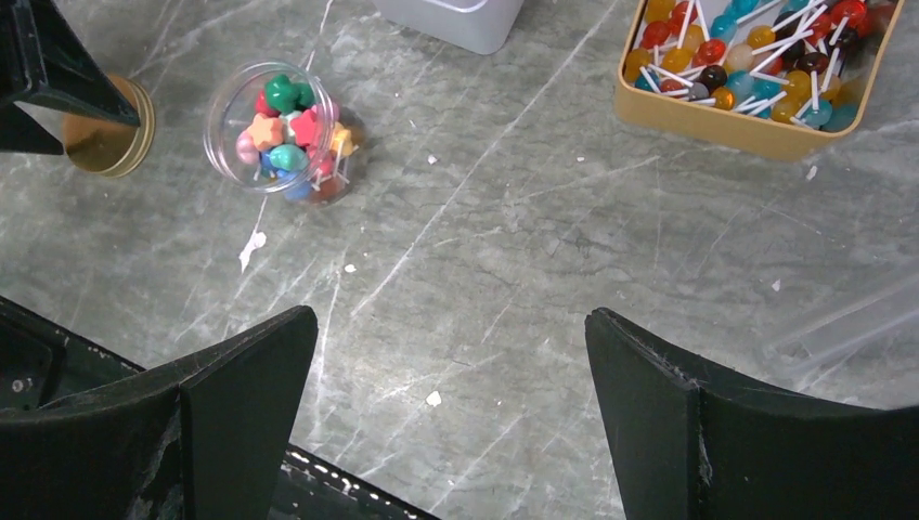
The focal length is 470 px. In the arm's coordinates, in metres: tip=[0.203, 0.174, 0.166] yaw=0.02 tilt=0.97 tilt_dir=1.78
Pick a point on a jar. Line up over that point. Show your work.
Jar: pixel (298, 165)
Where the gripper would land: (526, 304)
Gap right in the image ≈ -0.138 m
Gap up in the image ≈ 0.089 m
Image right, in the arm's axes = (cos(yaw), sin(yaw)) = (cos(0.02), sin(0.02)) = (1.000, 0.020)
Image up, in the arm's axes = (-sin(yaw), cos(yaw)) = (-0.020, 1.000)
Move = gap right × image right + gap up × image up = -0.138 × (1.000, 0.020) + 0.089 × (-0.020, 1.000) = (-0.140, 0.086) m
Target = tip + move = (0.203, 0.174) + (-0.140, 0.086) = (0.063, 0.260) m
Length of the move = √((-0.140)² + 0.086²) = 0.164 m
Already lined up (within 0.02 m)? 0.164 ≥ 0.02, so no
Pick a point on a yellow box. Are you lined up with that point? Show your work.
Yellow box: pixel (779, 141)
Where the gripper would land: (526, 304)
Gap right in the image ≈ 0.138 m
Gap up in the image ≈ 0.086 m
Image right, in the arm's axes = (cos(yaw), sin(yaw)) = (cos(0.02), sin(0.02)) = (1.000, 0.020)
Image up, in the arm's axes = (-sin(yaw), cos(yaw)) = (-0.020, 1.000)
Move = gap right × image right + gap up × image up = 0.138 × (1.000, 0.020) + 0.086 × (-0.020, 1.000) = (0.136, 0.089) m
Target = tip + move = (0.203, 0.174) + (0.136, 0.089) = (0.339, 0.263) m
Length of the move = √(0.136² + 0.089²) = 0.163 m
Lined up (within 0.02 m)? 0.163 ≥ 0.02, so no
